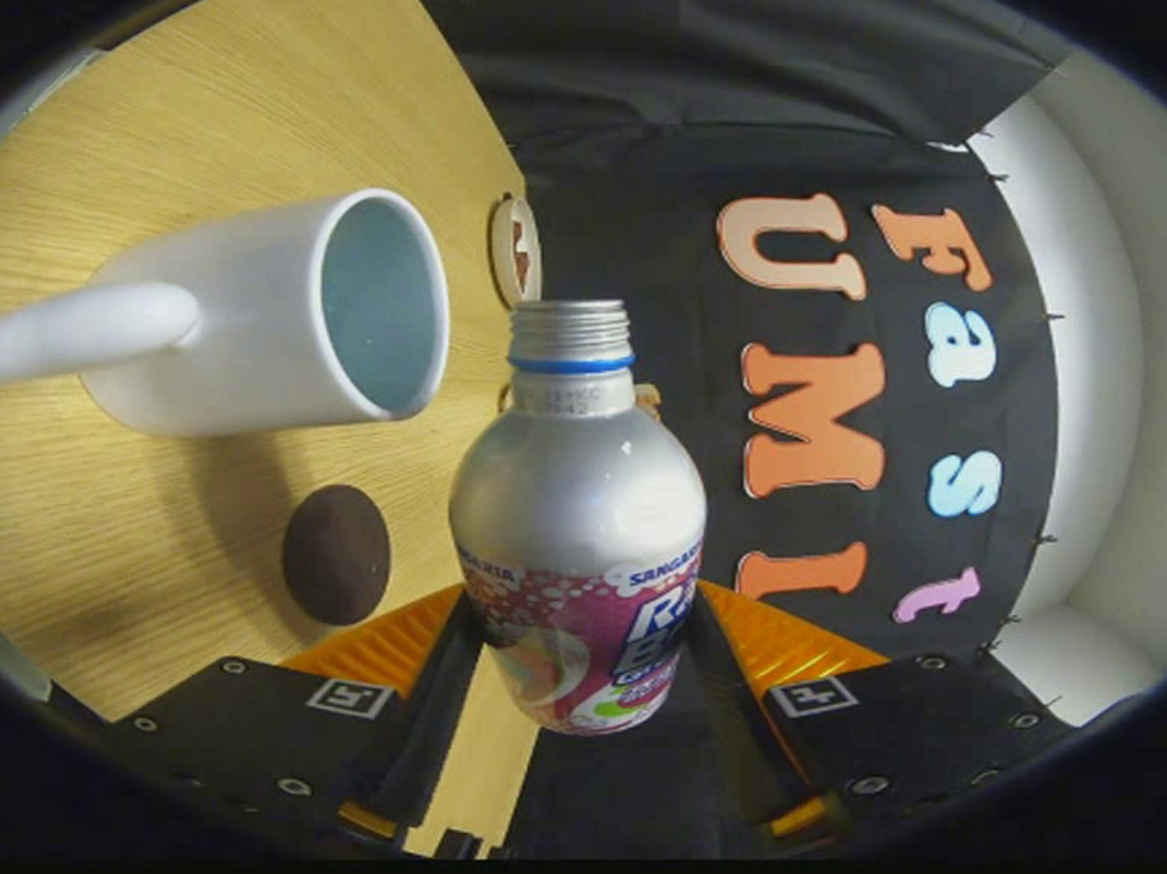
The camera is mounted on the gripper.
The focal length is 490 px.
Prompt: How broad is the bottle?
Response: Something like 6.1 cm.

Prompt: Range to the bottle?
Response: Estimated at 10.2 cm.

